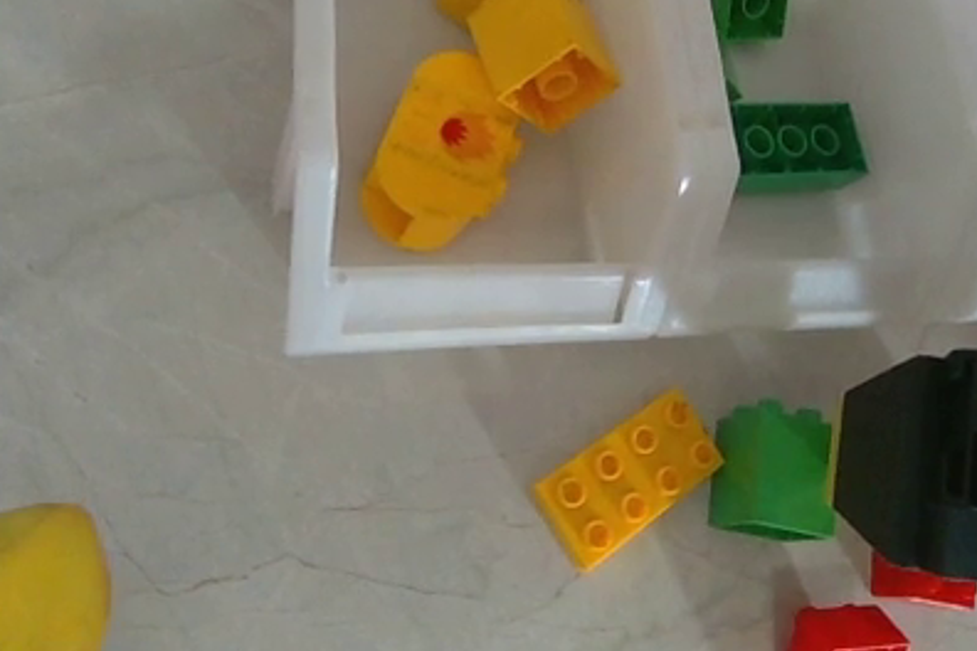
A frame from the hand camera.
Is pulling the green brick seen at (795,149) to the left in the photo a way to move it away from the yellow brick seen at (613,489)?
no
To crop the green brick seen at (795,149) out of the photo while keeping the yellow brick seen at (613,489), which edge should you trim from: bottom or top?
top
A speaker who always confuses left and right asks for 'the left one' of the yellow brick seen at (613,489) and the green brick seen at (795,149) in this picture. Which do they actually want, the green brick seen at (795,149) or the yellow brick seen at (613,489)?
the green brick
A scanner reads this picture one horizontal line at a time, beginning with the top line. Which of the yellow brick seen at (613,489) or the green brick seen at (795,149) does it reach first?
the green brick
